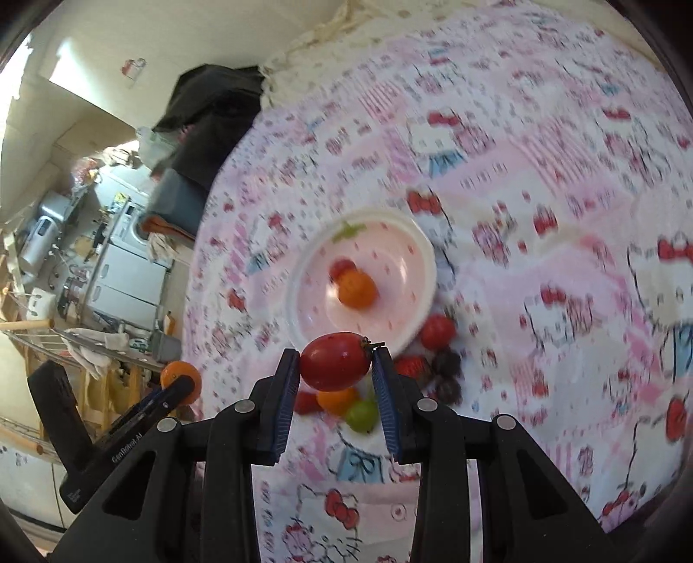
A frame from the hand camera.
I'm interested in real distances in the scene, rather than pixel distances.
direct distance the spot at pixel x=347, y=327–the spot at pixel x=367, y=213: 5.6 in
direct distance the spot at pixel x=432, y=272–the spot at pixel x=413, y=350: 3.0 in
direct distance the spot at pixel x=254, y=68–the spot at pixel x=306, y=353: 64.8 in
distance camera to the spot at pixel x=413, y=350: 9.6 in
the spot at pixel x=208, y=139 depth (from camera): 29.5 in
the spot at pixel x=432, y=272 range from camera: 9.7 in
